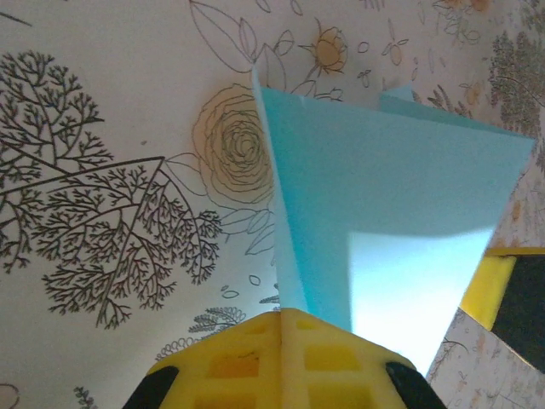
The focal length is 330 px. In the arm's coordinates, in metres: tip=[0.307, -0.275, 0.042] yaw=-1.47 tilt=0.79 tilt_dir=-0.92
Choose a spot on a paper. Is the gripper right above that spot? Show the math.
Paper: pixel (394, 198)
Spot straight below the gripper: (233, 303)
Offset right in the image ≈ 0.050 m
Offset up in the image ≈ 0.034 m
Image right, in the arm's axes = (cos(yaw), sin(yaw)) = (cos(-1.47), sin(-1.47)) = (0.101, -0.995)
Image up, in the arm's axes = (-sin(yaw), cos(yaw)) = (0.995, 0.101)
Move = offset right × image right + offset up × image up = 0.050 × (0.101, -0.995) + 0.034 × (0.995, 0.101) = (0.039, -0.046) m
Target = tip + move = (0.307, -0.275) + (0.039, -0.046) = (0.346, -0.321) m
Distance to move = √(0.039² + (-0.046)²) = 0.060 m
Lined up (within 0.02 m)? 0.060 ≥ 0.02, so no
